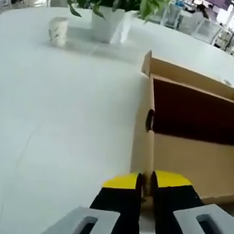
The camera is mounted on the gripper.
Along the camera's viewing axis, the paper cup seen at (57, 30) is 362 mm out.
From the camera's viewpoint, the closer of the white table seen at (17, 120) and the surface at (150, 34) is the white table seen at (17, 120).
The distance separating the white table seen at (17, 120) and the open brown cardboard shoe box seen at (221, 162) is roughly 371 mm.
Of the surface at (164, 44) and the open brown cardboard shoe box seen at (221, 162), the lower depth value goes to the open brown cardboard shoe box seen at (221, 162).
